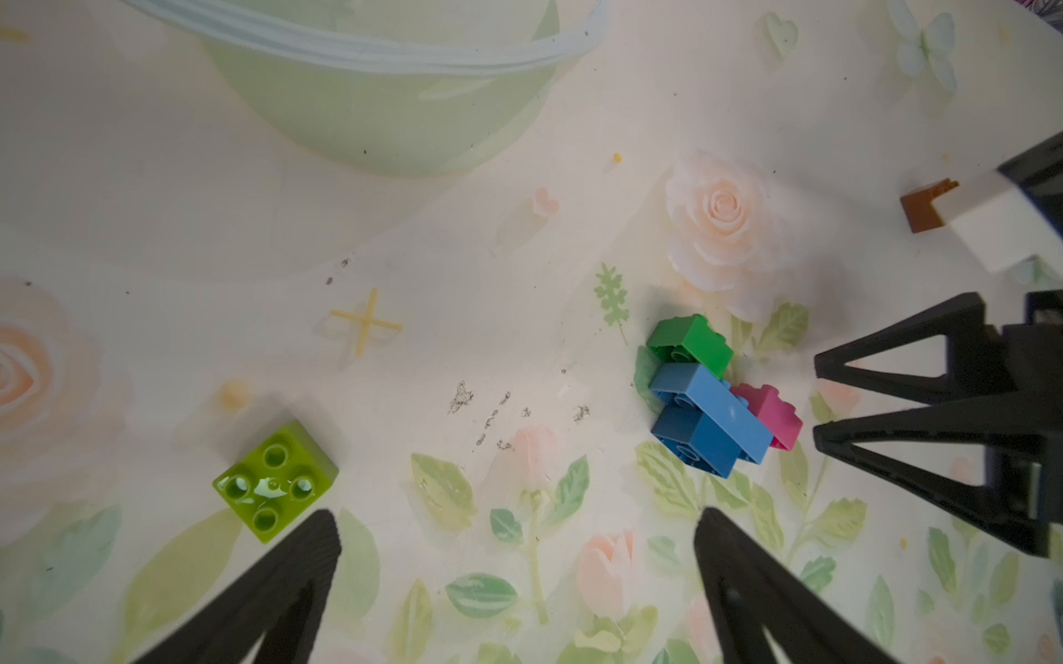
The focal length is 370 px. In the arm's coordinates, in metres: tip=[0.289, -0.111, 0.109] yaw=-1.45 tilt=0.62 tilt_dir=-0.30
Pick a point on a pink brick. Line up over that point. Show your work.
Pink brick: pixel (773, 411)
Spot straight below the gripper: (465, 443)
Offset right in the image ~ 0.179 m
Offset up in the image ~ 0.011 m
Image right, in the arm's axes = (cos(yaw), sin(yaw)) = (cos(-1.45), sin(-1.45)) = (0.121, -0.993)
Image up, in the arm's axes = (-sin(yaw), cos(yaw)) = (0.993, 0.121)
Move = offset right * image right + offset up * image up = 0.179 * (0.121, -0.993) + 0.011 * (0.993, 0.121) = (0.033, -0.176) m
Target = tip + move = (0.289, -0.111) + (0.033, -0.176) = (0.322, -0.287) m
Distance to move = sqrt(0.033**2 + (-0.176)**2) = 0.179 m
Lined up already (within 0.02 m)? 0.179 >= 0.02, so no
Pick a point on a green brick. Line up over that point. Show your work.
Green brick: pixel (684, 340)
Spot straight below the gripper: (465, 443)
Offset right in the image ~ 0.122 m
Offset up in the image ~ 0.050 m
Image right, in the arm's axes = (cos(yaw), sin(yaw)) = (cos(-1.45), sin(-1.45)) = (0.121, -0.993)
Image up, in the arm's axes = (-sin(yaw), cos(yaw)) = (0.993, 0.121)
Move = offset right * image right + offset up * image up = 0.122 * (0.121, -0.993) + 0.050 * (0.993, 0.121) = (0.064, -0.115) m
Target = tip + move = (0.289, -0.111) + (0.064, -0.115) = (0.353, -0.226) m
Distance to move = sqrt(0.064**2 + (-0.115)**2) = 0.132 m
Lined up already (within 0.02 m)? 0.132 >= 0.02, so no
